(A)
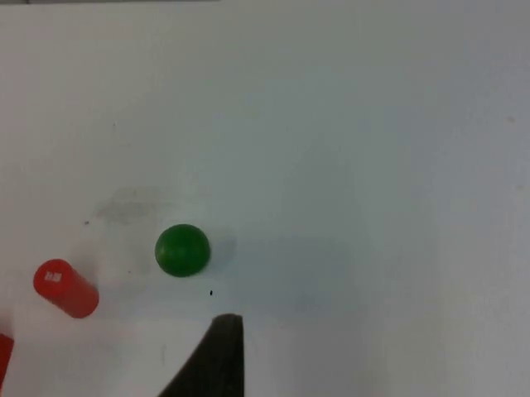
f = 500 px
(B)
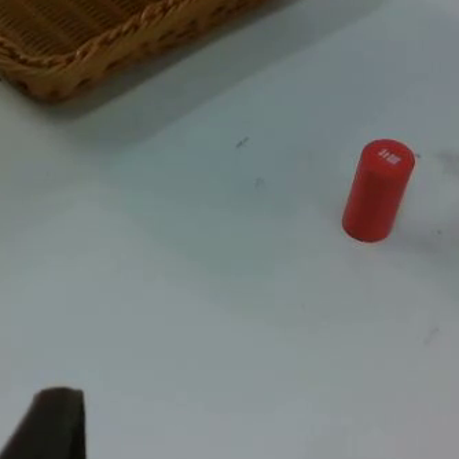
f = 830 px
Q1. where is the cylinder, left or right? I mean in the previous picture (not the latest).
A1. left

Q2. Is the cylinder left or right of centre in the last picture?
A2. right

